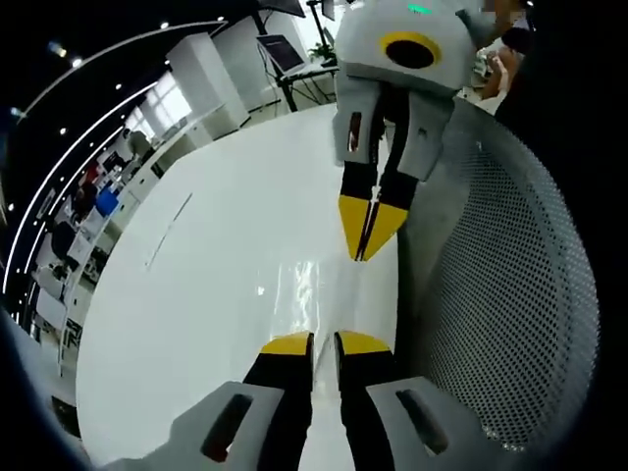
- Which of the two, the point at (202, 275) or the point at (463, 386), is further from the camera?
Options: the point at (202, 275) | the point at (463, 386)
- the point at (202, 275)
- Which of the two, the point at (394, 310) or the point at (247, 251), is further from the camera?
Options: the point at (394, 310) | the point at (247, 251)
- the point at (247, 251)
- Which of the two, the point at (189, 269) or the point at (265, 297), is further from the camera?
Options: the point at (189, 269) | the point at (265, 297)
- the point at (189, 269)
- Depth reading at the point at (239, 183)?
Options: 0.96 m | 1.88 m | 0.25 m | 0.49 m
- 0.49 m
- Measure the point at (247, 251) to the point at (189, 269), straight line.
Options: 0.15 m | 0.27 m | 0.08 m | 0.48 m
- 0.15 m
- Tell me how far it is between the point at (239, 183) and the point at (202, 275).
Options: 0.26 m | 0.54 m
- 0.26 m
